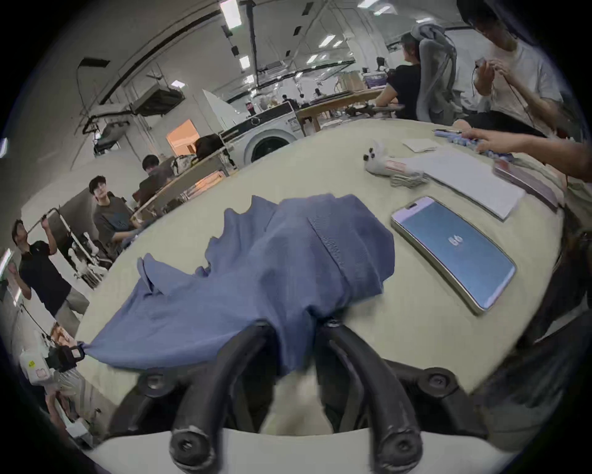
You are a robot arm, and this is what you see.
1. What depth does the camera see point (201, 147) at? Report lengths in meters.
Point (201, 147) sits about 1.080m away.
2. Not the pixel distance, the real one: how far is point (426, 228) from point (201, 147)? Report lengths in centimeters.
Close to 141.5cm.
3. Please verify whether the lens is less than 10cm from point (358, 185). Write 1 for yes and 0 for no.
0
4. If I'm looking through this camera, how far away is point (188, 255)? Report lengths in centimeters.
Roughly 33.2cm from the viewpoint.
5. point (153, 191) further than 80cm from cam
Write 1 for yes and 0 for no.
1
